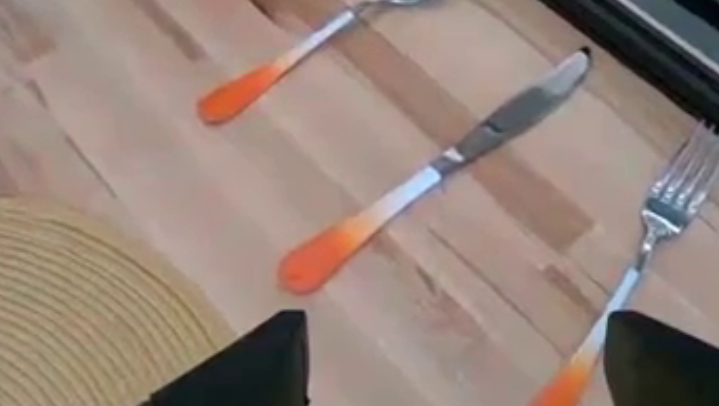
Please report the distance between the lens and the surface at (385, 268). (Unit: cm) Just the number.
35.1
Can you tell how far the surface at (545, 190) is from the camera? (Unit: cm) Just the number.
37.1
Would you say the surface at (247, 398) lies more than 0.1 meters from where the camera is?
no
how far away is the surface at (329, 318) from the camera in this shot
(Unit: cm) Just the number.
33.9
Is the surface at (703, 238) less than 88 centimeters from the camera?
yes
